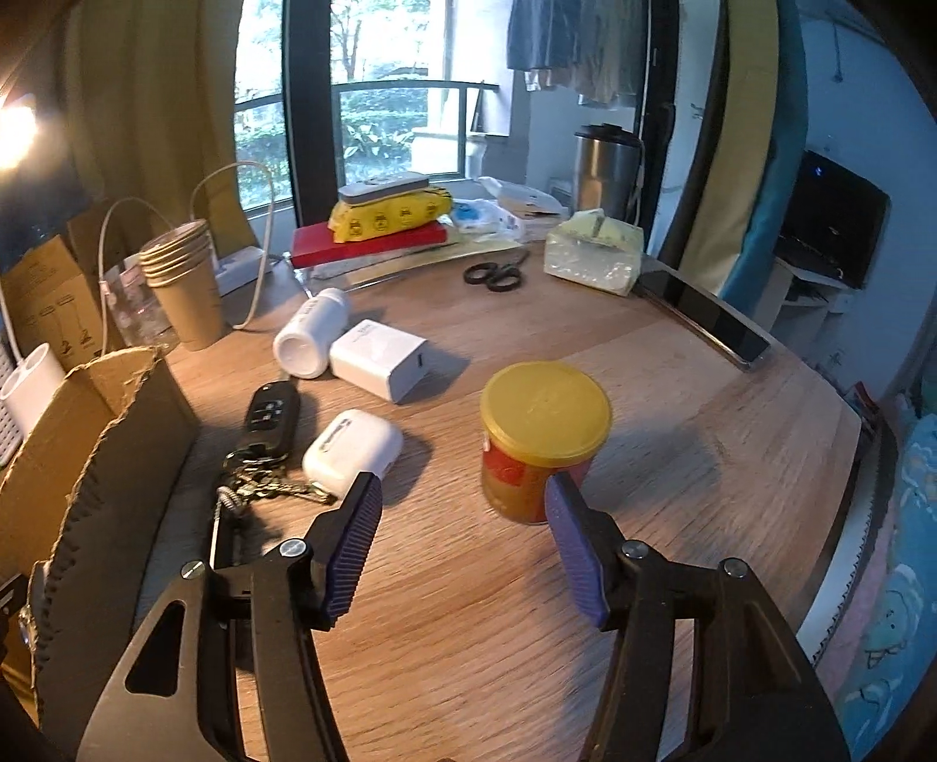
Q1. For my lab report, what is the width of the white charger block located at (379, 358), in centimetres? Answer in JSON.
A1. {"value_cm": 6.6}

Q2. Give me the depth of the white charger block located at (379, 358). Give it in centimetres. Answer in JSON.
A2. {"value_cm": 22.5}

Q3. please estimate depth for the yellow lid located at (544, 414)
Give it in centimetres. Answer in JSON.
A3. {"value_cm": 14.5}

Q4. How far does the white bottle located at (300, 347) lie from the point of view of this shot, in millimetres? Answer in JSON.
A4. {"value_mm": 230}

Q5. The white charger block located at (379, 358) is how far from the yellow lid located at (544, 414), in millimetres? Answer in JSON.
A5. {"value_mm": 122}

